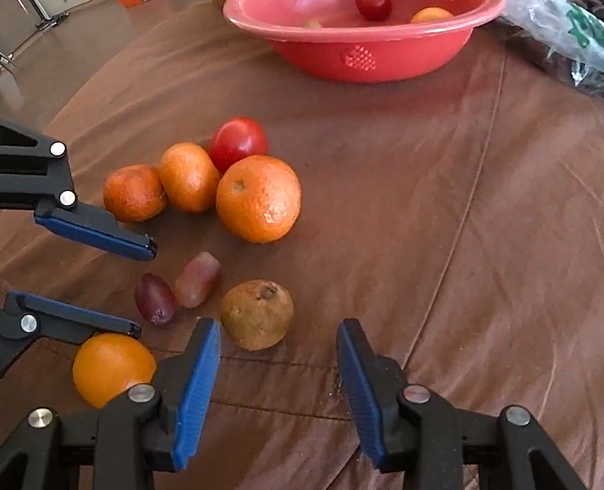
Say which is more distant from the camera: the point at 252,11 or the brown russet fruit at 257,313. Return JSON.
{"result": "point at 252,11"}
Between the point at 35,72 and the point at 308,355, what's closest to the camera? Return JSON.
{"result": "point at 308,355"}
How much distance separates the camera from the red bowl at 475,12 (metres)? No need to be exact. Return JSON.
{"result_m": 0.14}
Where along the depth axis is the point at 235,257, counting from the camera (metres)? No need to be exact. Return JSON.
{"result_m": 0.16}
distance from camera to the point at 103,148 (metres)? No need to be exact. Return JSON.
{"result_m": 0.24}
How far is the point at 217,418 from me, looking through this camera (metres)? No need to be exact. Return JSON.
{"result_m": 0.12}
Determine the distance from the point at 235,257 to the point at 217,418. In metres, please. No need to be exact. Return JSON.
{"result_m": 0.07}
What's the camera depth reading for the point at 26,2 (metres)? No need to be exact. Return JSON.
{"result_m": 2.92}
